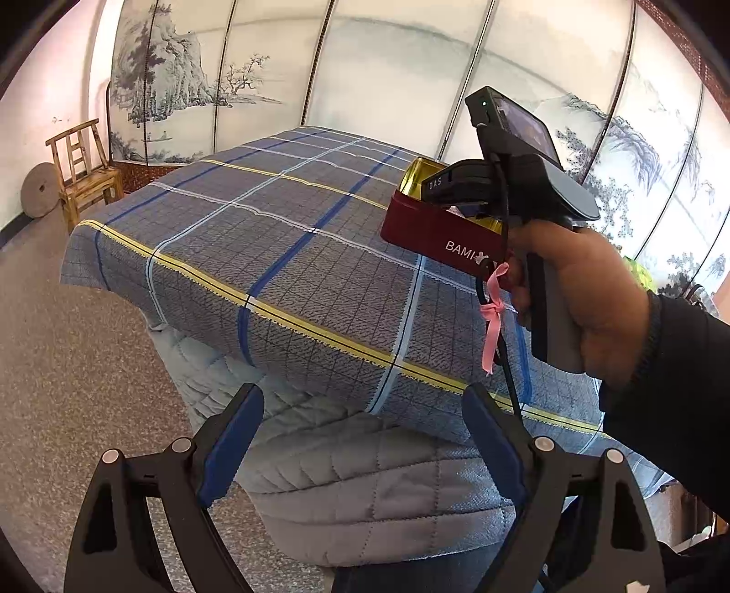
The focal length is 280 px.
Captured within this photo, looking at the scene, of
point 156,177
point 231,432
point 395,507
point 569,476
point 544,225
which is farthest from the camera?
point 156,177

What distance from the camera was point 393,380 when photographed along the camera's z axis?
17.9 centimetres

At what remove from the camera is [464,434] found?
0.185 meters

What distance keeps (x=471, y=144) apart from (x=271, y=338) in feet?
2.959

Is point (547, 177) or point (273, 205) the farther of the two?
point (273, 205)

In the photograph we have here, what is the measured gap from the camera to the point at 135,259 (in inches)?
7.15

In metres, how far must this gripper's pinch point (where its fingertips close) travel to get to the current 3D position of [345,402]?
0.071

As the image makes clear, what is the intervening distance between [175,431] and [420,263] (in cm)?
77.4

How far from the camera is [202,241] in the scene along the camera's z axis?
0.677 ft

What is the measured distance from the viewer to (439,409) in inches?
7.05

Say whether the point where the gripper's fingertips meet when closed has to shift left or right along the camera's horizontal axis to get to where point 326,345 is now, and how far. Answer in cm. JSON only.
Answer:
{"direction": "left", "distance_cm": 2.3}

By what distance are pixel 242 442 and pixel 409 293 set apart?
0.171 m

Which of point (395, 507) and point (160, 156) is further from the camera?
point (160, 156)

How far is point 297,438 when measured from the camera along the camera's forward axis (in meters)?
0.310

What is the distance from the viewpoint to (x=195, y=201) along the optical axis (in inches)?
9.99

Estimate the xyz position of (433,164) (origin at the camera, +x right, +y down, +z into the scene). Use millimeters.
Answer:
(116, -241, 412)

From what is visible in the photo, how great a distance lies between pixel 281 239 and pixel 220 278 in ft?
0.236

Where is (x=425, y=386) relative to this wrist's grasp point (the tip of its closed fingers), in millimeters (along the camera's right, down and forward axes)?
(41, 16, 47)

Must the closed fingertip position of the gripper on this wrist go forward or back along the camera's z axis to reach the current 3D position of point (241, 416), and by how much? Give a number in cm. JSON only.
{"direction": "back", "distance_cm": 4.6}

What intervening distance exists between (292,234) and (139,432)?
0.775 m

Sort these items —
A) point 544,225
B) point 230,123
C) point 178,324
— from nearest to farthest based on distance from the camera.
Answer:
point 544,225 → point 178,324 → point 230,123

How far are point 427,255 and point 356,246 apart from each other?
72 mm

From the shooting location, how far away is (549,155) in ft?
0.547

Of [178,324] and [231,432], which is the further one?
[178,324]

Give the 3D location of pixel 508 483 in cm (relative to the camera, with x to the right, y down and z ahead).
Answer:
(4.3, 5.1, 6.3)

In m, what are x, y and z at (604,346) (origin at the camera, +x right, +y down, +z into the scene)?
(0.144, 0.022, 0.121)

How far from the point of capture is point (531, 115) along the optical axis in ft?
0.560
